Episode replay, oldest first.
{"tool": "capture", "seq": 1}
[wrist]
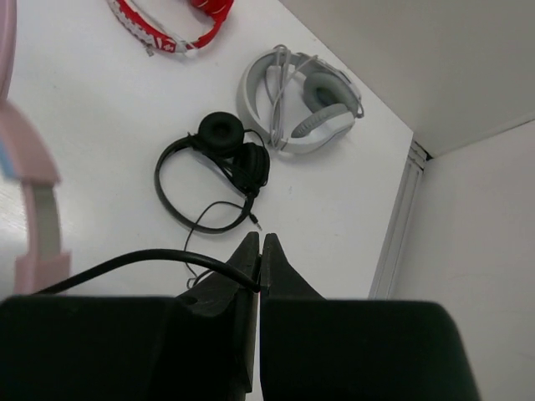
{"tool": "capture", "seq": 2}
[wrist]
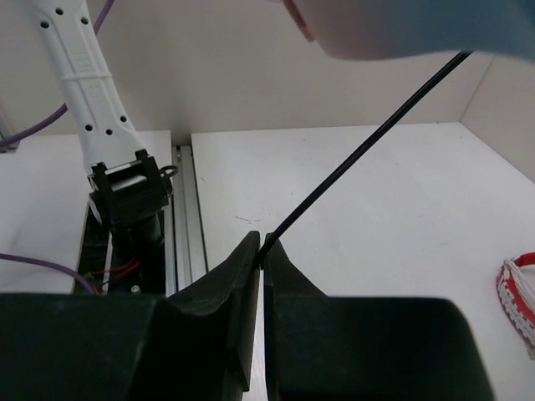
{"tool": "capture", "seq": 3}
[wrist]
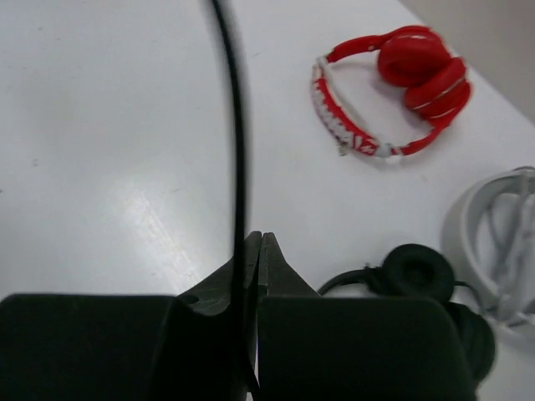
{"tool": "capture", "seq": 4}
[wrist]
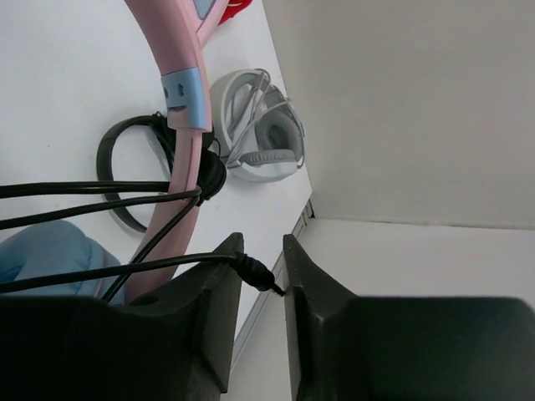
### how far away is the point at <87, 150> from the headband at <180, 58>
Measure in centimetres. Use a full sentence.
The distance separating the headband at <180, 58> and the point at <87, 150> is roughly 29.6 cm.

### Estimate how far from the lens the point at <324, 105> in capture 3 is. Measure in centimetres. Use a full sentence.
In camera coordinates, the point at <324, 105> in capture 3 has a depth of 40.6 cm.

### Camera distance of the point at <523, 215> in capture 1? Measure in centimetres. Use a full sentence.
Judging by eye, the point at <523, 215> in capture 1 is 56.1 cm from the camera.

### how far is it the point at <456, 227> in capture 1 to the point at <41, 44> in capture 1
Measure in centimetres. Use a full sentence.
From the point at <456, 227> in capture 1 to the point at <41, 44> in capture 1 it is 76.1 cm.

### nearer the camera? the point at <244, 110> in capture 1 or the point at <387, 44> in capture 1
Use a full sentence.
Depth-wise, of the point at <244, 110> in capture 1 and the point at <387, 44> in capture 1, the nearer is the point at <244, 110> in capture 1.

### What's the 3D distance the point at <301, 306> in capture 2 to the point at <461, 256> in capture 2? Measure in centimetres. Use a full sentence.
The point at <301, 306> in capture 2 and the point at <461, 256> in capture 2 sit about 57.1 cm from each other.

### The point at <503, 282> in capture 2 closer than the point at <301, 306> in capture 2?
No

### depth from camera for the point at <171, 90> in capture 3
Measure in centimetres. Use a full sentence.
The distance between the lens and the point at <171, 90> in capture 3 is 39.7 cm.

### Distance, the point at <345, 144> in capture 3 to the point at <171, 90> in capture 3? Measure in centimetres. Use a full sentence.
The distance separating the point at <345, 144> in capture 3 and the point at <171, 90> in capture 3 is roughly 22.3 cm.

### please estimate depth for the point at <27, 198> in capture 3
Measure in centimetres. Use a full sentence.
The camera is separated from the point at <27, 198> in capture 3 by 31.2 cm.

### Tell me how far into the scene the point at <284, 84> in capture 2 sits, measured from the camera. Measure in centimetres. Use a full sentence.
Measured from the camera, the point at <284, 84> in capture 2 is 67.4 cm away.

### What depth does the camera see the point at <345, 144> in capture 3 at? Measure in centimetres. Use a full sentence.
The distance from the camera to the point at <345, 144> in capture 3 comes out to 41.4 cm.

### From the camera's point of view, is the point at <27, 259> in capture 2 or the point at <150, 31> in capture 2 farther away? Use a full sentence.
Of the point at <150, 31> in capture 2 and the point at <27, 259> in capture 2, the one farther from the camera is the point at <150, 31> in capture 2.

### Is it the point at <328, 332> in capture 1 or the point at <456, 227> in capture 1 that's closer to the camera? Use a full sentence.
Between the point at <328, 332> in capture 1 and the point at <456, 227> in capture 1, the one more in the foreground is the point at <328, 332> in capture 1.

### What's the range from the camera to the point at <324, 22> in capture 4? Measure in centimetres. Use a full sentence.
Looking through the camera, the point at <324, 22> in capture 4 is about 63.9 cm away.

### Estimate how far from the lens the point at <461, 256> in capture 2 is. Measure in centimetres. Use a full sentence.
The point at <461, 256> in capture 2 appears at a camera distance of 51.6 cm.

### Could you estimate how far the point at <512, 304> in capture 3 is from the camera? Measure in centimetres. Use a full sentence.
In camera coordinates, the point at <512, 304> in capture 3 has a depth of 30.9 cm.

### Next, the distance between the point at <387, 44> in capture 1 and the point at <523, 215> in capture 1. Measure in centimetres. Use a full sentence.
The distance separating the point at <387, 44> in capture 1 and the point at <523, 215> in capture 1 is roughly 40.9 cm.

